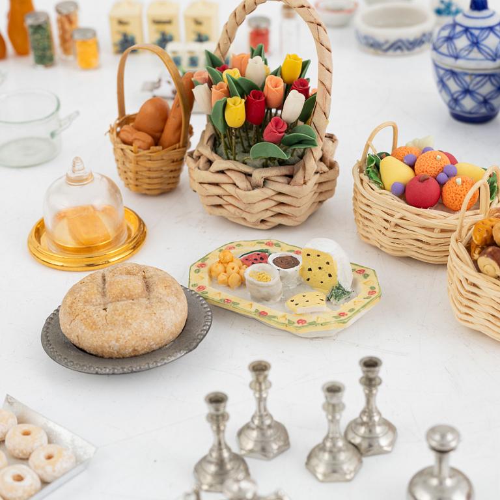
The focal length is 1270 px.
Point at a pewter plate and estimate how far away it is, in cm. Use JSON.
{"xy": [135, 362], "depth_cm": 23.6}
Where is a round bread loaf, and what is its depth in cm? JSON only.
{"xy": [123, 311], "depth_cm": 23.8}
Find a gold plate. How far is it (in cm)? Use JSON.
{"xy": [92, 258], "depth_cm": 27.4}
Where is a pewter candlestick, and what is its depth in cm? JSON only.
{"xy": [262, 421], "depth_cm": 22.4}
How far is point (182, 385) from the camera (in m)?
0.24
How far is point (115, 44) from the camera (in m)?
0.39
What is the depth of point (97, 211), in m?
0.27
